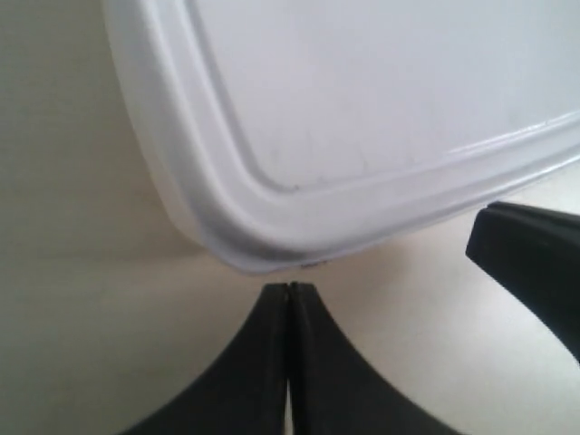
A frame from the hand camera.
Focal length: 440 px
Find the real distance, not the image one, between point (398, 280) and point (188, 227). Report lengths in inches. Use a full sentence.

Point (398, 280) and point (188, 227) are 3.6 inches apart.

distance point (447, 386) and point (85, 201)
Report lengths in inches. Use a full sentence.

The segment joining point (447, 386) and point (85, 201) has a length of 6.3 inches.

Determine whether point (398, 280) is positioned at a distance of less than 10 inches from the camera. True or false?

true

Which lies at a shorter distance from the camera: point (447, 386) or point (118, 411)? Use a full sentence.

From the camera's viewpoint, the closer of point (447, 386) and point (118, 411) is point (118, 411).

